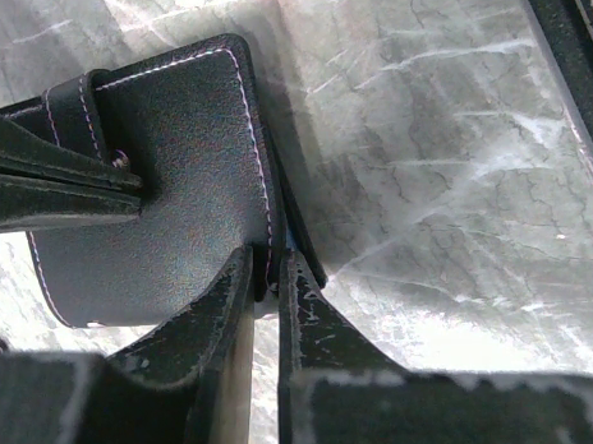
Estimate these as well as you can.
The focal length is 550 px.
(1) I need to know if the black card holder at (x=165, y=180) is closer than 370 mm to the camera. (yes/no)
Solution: Yes.
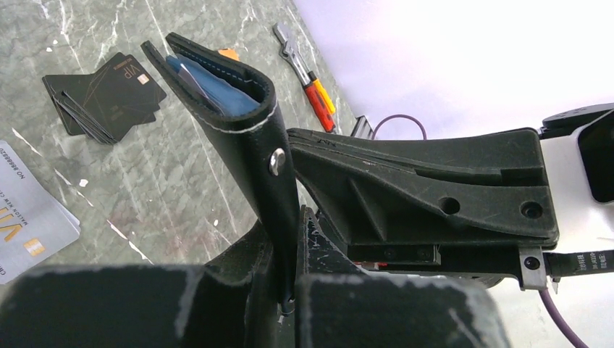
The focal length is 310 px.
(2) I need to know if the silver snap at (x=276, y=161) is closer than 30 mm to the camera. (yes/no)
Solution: No.
